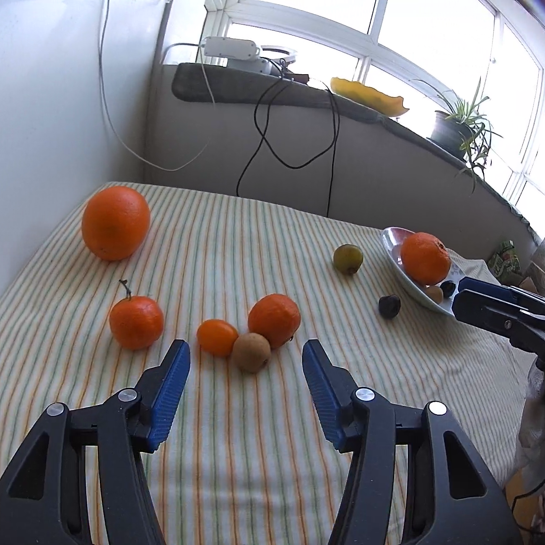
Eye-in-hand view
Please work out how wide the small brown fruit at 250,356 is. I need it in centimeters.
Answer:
Somewhere near 2.4 cm.
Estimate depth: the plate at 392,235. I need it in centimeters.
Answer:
About 31.9 cm from the camera.
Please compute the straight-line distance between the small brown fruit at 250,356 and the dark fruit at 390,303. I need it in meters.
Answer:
It comes to 0.157 m.
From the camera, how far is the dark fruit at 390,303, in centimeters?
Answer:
About 22.5 cm.
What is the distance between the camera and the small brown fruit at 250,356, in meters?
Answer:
About 0.153 m from the camera.
